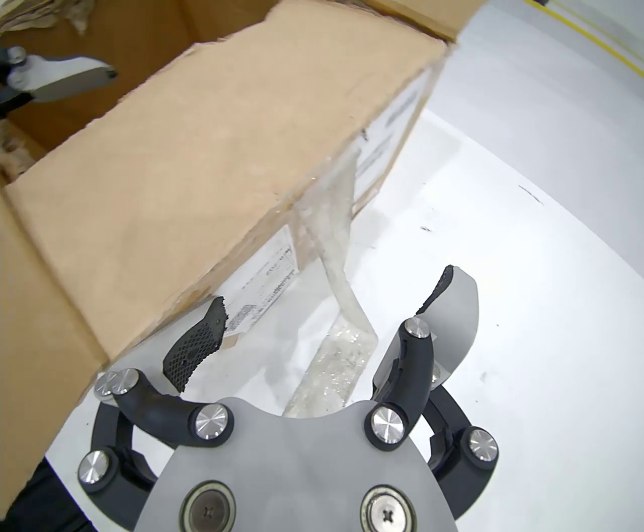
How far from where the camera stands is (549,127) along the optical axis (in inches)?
43.27

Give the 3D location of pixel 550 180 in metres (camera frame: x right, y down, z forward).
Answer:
(1.140, -0.373, 1.013)

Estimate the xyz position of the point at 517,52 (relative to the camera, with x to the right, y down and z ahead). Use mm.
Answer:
(1279, -1241, 1254)

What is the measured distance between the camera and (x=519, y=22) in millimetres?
1344

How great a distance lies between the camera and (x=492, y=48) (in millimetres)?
1259

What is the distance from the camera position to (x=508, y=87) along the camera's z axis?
1.172 m

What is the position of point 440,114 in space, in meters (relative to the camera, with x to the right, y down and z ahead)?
(0.654, -0.704, 1.111)

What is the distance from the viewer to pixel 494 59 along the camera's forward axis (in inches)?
48.46

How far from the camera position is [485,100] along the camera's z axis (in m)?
1.144

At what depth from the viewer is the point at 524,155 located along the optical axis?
1049 millimetres

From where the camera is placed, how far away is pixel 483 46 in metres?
1.263

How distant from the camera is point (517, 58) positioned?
4.070ft
